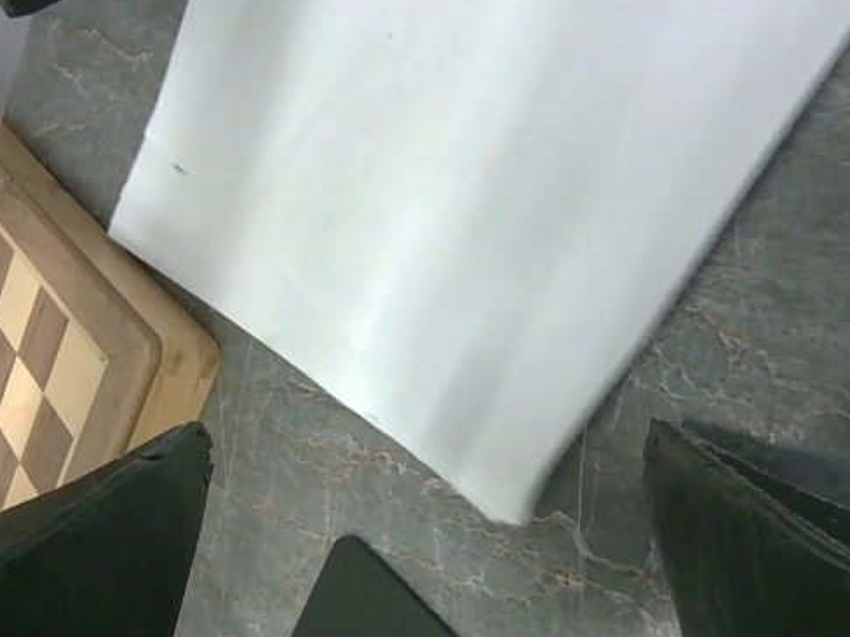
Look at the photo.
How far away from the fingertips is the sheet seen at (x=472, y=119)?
8.8 centimetres

